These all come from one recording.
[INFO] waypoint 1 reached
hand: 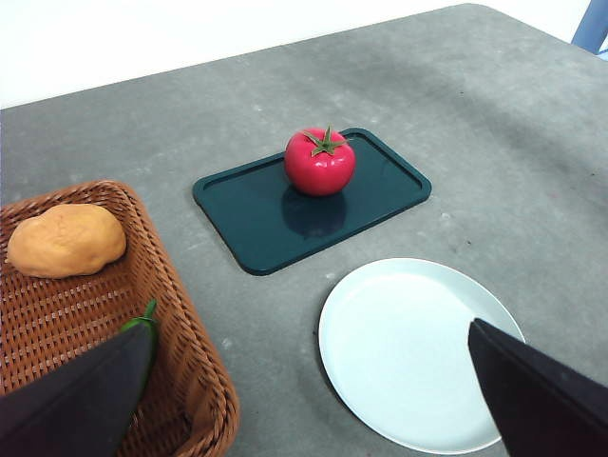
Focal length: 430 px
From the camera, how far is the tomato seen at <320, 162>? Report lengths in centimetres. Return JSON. {"value_cm": 48}
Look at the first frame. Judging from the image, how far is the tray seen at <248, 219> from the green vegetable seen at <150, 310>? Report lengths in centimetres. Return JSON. {"value_cm": 16}
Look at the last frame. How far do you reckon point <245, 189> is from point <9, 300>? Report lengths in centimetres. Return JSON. {"value_cm": 26}
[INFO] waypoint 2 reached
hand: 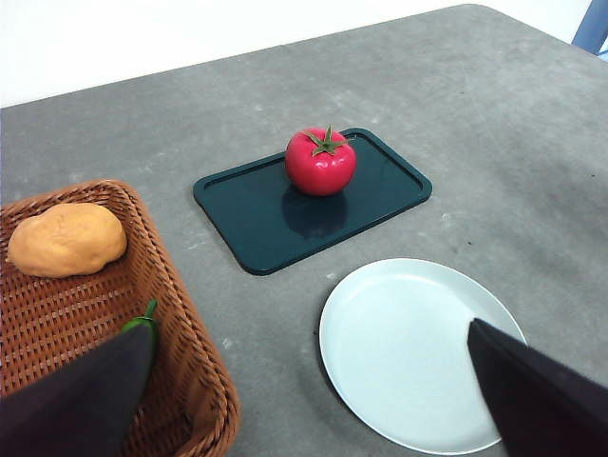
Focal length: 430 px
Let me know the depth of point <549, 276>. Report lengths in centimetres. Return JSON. {"value_cm": 47}
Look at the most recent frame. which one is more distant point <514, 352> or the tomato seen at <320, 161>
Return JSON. {"value": "tomato seen at <320, 161>"}
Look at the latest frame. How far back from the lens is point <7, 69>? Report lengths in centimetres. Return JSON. {"value_cm": 58}
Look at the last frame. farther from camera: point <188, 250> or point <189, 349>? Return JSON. {"value": "point <188, 250>"}
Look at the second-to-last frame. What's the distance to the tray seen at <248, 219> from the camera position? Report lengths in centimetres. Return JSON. {"value_cm": 49}
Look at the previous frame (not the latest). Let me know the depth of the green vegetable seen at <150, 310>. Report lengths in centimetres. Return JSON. {"value_cm": 36}
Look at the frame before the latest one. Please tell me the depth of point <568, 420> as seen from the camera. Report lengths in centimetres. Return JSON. {"value_cm": 8}
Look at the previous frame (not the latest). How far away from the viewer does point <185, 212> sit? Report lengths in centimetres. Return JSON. {"value_cm": 50}
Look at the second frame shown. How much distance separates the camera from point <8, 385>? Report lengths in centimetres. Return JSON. {"value_cm": 34}
